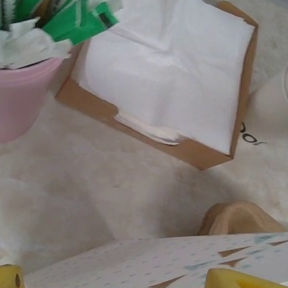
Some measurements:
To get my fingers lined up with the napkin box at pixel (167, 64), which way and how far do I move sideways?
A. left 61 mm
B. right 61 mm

B

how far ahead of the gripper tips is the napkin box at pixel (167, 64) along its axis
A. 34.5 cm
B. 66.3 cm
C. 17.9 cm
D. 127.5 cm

A

